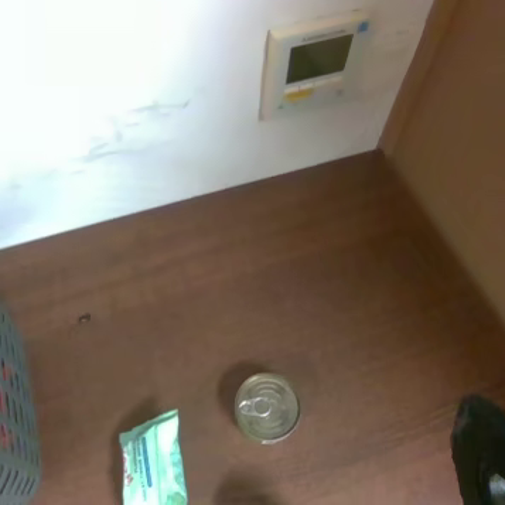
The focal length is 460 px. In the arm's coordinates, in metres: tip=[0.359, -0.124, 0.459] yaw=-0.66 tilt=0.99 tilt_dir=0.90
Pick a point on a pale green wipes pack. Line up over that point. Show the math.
Pale green wipes pack: pixel (152, 457)
Spot straight below the gripper: below the image
Offset right in the image ~ -0.066 m
Offset up in the image ~ 0.049 m
Image right, in the arm's axes = (cos(yaw), sin(yaw)) = (cos(-0.66), sin(-0.66)) = (0.790, -0.613)
Image up, in the arm's axes = (-sin(yaw), cos(yaw)) = (0.613, 0.790)
Move = offset right * image right + offset up * image up = -0.066 * (0.790, -0.613) + 0.049 * (0.613, 0.790) = (-0.022, 0.079) m
Target = tip + move = (0.359, -0.124) + (-0.022, 0.079) = (0.337, -0.045) m
Length of the move = sqrt((-0.022)**2 + 0.079**2) = 0.082 m
Lined up before moving (within 0.02 m)? 0.082 >= 0.02, so no
